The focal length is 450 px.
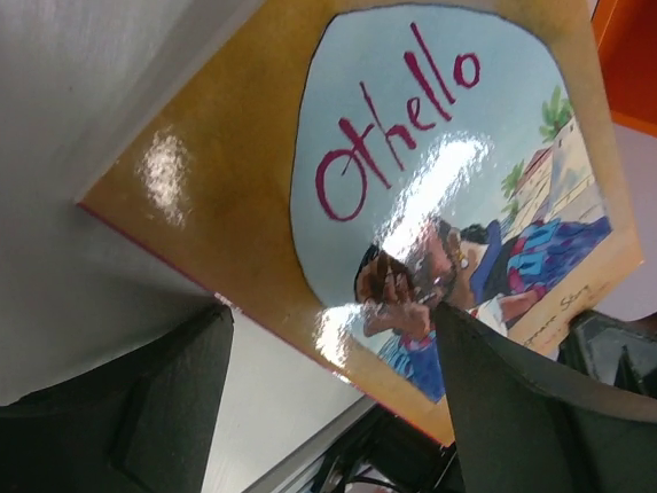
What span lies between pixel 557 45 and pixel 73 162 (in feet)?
0.438

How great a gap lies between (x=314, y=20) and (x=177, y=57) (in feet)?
0.098

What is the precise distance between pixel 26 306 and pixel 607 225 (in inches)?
8.01

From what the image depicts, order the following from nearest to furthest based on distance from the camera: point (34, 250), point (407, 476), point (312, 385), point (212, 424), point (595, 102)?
1. point (34, 250)
2. point (212, 424)
3. point (595, 102)
4. point (312, 385)
5. point (407, 476)

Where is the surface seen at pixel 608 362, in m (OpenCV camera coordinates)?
(0.139, 0.058, 0.219)

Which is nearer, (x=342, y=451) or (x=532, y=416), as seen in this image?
(x=532, y=416)

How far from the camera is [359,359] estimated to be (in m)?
0.149

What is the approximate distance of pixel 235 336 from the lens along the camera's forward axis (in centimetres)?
16.7

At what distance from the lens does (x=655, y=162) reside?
0.543m

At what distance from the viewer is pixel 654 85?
0.418m

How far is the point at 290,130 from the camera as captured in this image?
0.102 metres

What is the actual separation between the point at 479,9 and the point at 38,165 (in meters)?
0.108

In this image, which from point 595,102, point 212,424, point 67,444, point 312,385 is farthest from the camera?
point 312,385

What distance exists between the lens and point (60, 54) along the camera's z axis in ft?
0.248

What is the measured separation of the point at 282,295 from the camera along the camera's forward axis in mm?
121

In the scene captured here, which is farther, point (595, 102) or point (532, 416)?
point (595, 102)

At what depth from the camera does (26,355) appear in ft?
0.324

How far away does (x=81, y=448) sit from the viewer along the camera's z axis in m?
0.060

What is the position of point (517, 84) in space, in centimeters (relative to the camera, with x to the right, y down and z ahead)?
(5.6, -4.8, 13.2)

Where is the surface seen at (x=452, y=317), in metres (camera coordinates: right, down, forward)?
(0.035, 0.020, 0.125)

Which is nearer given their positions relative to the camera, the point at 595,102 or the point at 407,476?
the point at 595,102
